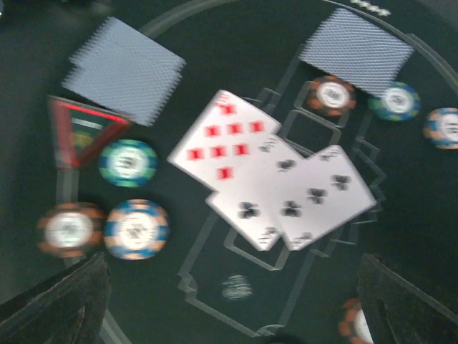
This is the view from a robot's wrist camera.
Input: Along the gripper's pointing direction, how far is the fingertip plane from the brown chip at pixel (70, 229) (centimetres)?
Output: About 9.5 cm
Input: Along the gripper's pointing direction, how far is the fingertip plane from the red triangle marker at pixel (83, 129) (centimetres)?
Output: About 16.0 cm
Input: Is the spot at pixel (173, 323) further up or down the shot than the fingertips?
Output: Down
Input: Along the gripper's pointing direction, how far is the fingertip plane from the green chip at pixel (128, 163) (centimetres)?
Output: About 13.8 cm
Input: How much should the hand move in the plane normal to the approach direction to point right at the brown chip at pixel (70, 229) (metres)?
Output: 0.121 m left; 0.058 m down
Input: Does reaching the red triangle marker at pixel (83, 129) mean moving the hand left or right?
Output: Left
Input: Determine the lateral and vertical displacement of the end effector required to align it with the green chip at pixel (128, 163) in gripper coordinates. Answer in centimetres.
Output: 8.6 cm left; 2.2 cm down
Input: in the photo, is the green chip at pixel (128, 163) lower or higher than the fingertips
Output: Higher
